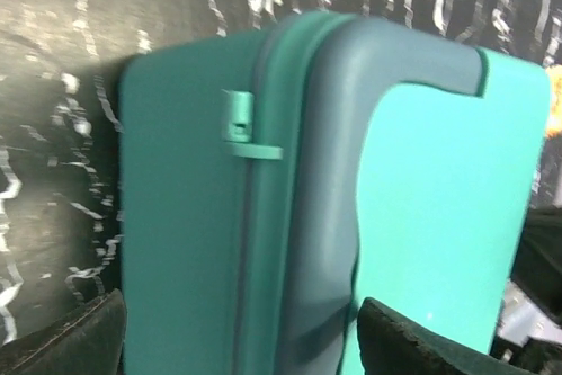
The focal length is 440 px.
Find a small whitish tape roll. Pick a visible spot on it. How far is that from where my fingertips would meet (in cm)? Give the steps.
Where the fingertips would meet: at (238, 304), depth ≈ 14.9 cm
Small whitish tape roll: at (561, 76), depth ≈ 51.8 cm
Ahead = object depth − fingertip depth = 51.8 − 14.9 = 36.9 cm
Right of the fingertips ≈ 37.9 cm
Down from the fingertips ≈ -22.4 cm
Distance = √(ahead² + right² + down²) = √(36.9² + 37.9² + (-22.4)²) = 57.4 cm
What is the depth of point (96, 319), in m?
0.124
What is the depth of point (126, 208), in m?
0.238
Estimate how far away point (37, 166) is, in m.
0.220
